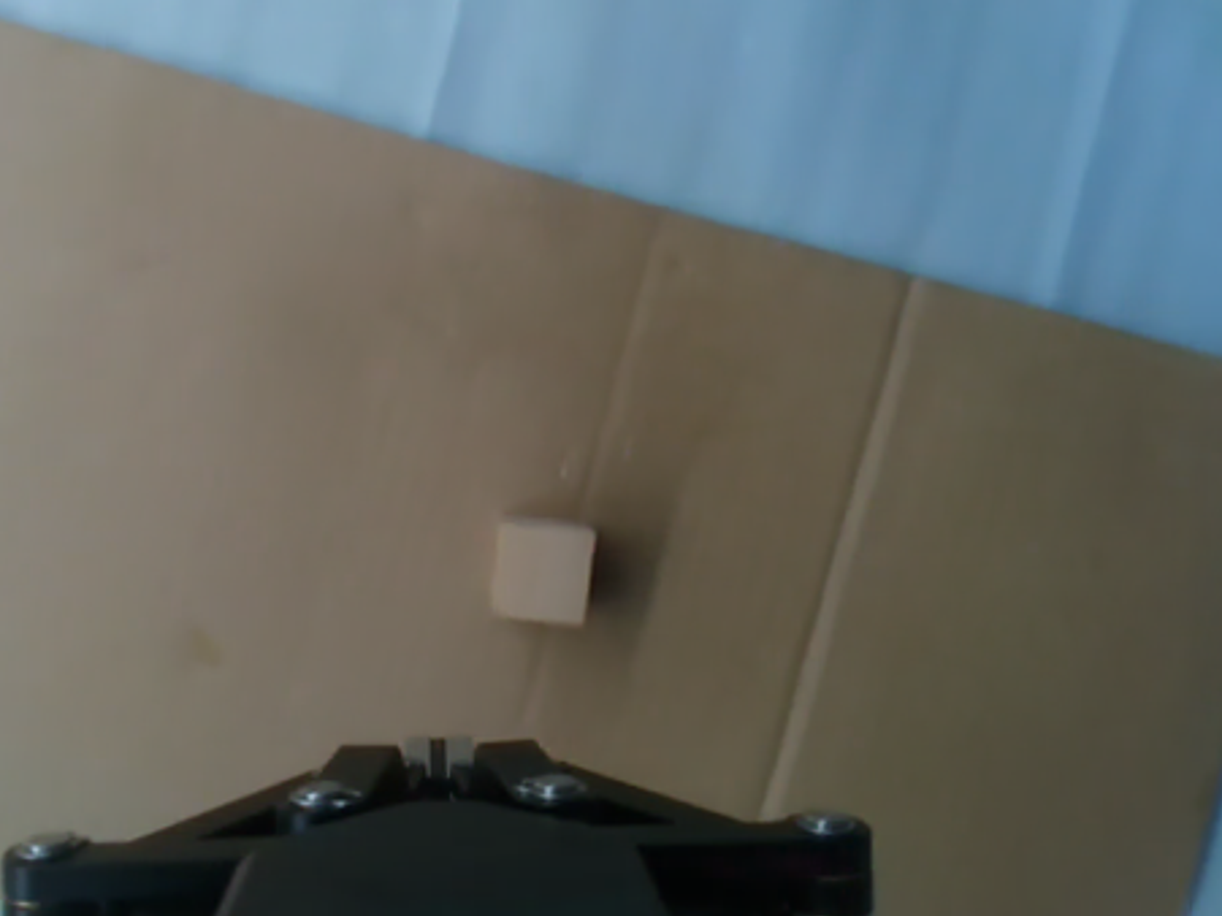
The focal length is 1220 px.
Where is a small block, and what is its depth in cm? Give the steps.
Pixel: (540, 592)
Opposite edges: (535, 622), (549, 523)
Size in the image = √((549 - 535)² + (622 - 523)²) = 100 px
Actual size ≈ 3.2 cm
Distance from the camera = focal length · actual size / size in the image = 1220 · 3.2 / 100 = 39.0 cm
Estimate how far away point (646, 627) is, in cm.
41.6
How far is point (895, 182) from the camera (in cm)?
41.8
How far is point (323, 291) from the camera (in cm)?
41.5
